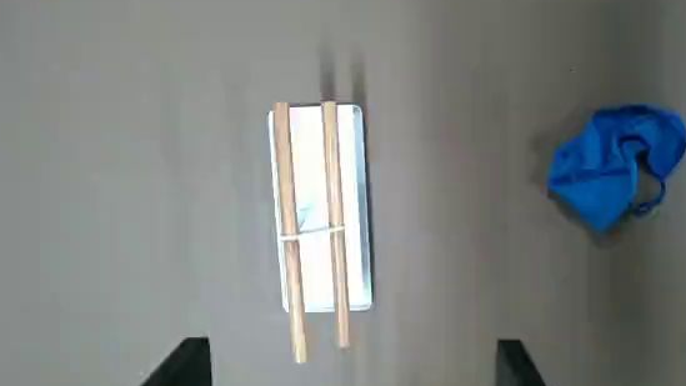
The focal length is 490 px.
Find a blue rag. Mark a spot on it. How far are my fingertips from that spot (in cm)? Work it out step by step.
Where the fingertips would meet: at (356, 346), depth ≈ 15.6 cm
Blue rag: at (595, 169), depth ≈ 53.6 cm
Ahead = object depth - fingertip depth = 53.6 - 15.6 = 38.0 cm
Right of the fingertips ≈ 24.5 cm
Down from the fingertips ≈ -7.3 cm
Total distance = sqrt(ahead^2 + right^2 + down^2) = sqrt(38.0^2 + 24.5^2 + (-7.3)^2) = 45.8 cm
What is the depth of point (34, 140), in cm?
56.0
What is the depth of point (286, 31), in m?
0.545
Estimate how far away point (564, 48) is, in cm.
54.9
